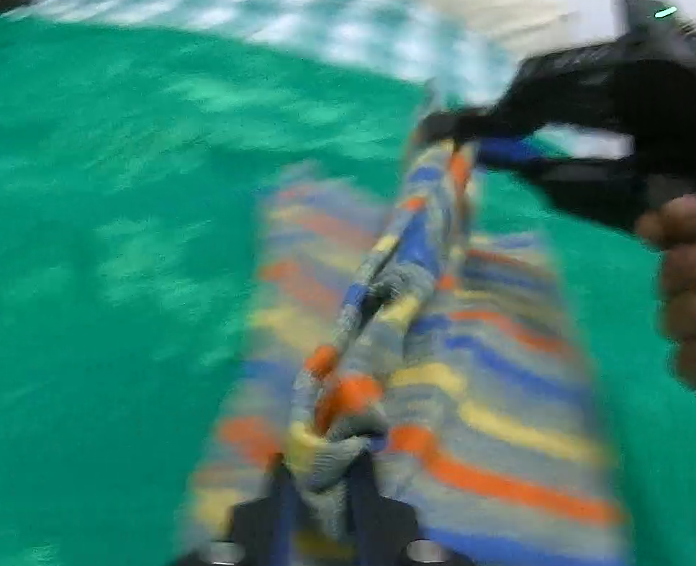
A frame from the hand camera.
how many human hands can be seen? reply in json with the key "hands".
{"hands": 1}
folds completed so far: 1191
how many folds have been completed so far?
1191 folds have been completed so far.
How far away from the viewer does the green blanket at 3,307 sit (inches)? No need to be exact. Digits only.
6
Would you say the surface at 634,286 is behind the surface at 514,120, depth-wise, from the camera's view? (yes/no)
yes
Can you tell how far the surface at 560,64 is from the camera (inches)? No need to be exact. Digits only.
8
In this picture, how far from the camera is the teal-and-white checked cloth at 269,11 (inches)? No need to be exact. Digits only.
40
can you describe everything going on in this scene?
a striped piece of fabric in grey, orange, yellow and blue is being pulled up by black grippers over a green surface. a teal-and-white checked cloth lies along the top, and part of a hand shows at the right edge. the whole shot is fairly blurry.
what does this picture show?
it's a blurry close-up of black grippers holding a striped cloth item above a green surface.
